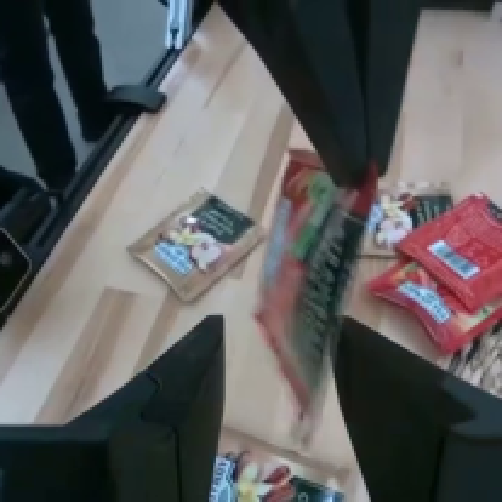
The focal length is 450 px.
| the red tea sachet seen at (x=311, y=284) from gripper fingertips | 1.4 cm |
